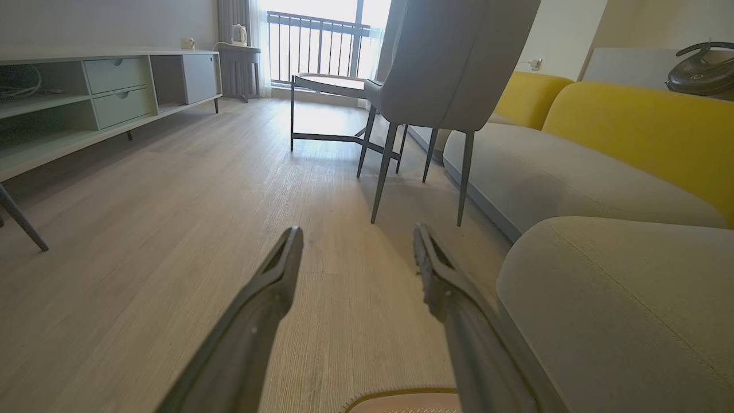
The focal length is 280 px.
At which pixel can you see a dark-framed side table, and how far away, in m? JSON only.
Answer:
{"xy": [327, 85], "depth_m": 1.466}

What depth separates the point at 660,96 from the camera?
45.18 inches

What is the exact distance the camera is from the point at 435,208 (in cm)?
134.3

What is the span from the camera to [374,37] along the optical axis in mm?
3459

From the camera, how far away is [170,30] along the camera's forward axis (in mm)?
2329

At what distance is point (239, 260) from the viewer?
87.8 cm

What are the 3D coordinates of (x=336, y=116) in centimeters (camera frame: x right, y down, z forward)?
(-30.2, -83.6, 292.7)

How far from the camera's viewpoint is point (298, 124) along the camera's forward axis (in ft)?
8.024

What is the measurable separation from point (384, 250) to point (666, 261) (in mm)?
715

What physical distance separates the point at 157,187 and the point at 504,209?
1500 millimetres

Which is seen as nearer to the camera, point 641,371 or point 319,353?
point 641,371

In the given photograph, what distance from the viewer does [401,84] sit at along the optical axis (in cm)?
95.6

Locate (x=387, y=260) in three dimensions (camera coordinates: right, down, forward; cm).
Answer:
(7.6, 21.9, 96.0)

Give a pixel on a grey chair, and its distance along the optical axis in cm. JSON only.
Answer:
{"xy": [447, 58], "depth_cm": 87.7}

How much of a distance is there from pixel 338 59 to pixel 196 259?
344.2 cm

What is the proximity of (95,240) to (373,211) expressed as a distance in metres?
0.961

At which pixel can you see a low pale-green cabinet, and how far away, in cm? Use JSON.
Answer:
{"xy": [114, 92], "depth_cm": 133.6}

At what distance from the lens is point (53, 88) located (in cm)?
115.9

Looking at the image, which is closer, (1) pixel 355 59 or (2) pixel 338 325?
(2) pixel 338 325

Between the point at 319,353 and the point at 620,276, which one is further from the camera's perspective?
the point at 319,353
